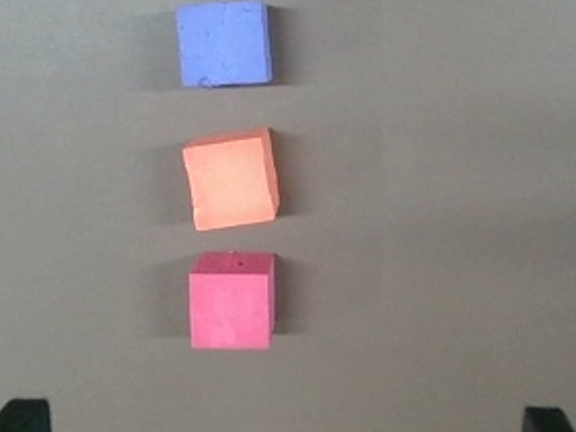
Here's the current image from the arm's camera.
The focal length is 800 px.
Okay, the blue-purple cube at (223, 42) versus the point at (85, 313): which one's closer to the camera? the blue-purple cube at (223, 42)
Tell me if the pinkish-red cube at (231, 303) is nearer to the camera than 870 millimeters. yes
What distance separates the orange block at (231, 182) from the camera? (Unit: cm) 59.6 centimeters
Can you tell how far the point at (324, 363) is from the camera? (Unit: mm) 682 millimeters
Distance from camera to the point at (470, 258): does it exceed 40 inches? no
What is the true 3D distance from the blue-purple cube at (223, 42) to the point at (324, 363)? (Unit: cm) 28.2 centimeters
